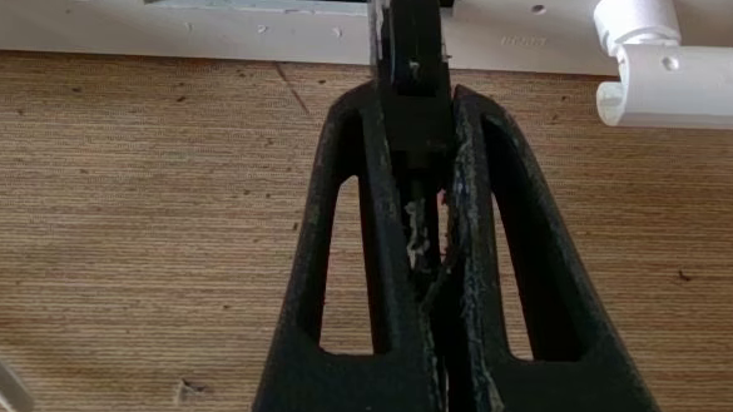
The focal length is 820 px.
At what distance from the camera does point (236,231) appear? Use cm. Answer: 14.1 cm, roughly.
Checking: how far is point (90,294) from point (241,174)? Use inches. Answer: ~1.3 in
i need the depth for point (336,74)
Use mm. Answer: Its depth is about 160 mm.
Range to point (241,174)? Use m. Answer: 0.147 m from the camera.
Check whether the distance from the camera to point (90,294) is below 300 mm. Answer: Yes.
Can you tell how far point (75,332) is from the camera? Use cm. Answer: I'd say 13.0 cm.
